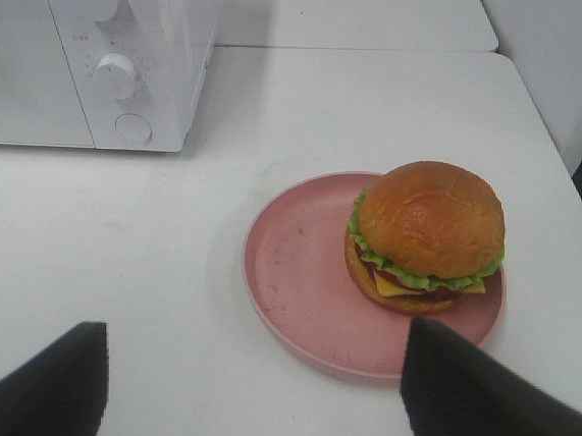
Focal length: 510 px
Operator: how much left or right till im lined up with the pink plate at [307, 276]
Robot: Right: 50 mm.
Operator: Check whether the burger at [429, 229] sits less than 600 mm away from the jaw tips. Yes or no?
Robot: Yes.
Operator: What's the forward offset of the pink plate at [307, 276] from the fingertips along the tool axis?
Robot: 292 mm.
